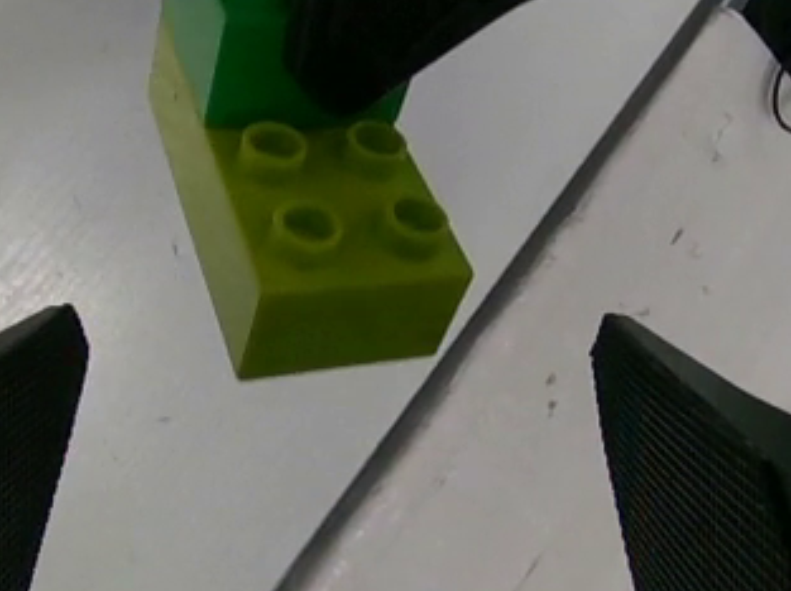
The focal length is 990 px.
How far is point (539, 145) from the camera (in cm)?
37.3
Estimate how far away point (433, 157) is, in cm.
35.5
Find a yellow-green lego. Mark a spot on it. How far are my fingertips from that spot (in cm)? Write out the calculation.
Where the fingertips would meet: pixel (333, 328), depth ≈ 14.9 cm
Yellow-green lego: pixel (334, 261), depth ≈ 13.1 cm
Forward = object depth - fingertip depth = 13.1 - 14.9 = -1.8 cm
Right of the fingertips ≈ 0.1 cm
Down from the fingertips ≈ -1.1 cm
Total distance = √(forward² + right² + down²) = √((-1.8)² + 0.1² + (-1.1)²) = 2.1 cm
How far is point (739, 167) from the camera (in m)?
0.41
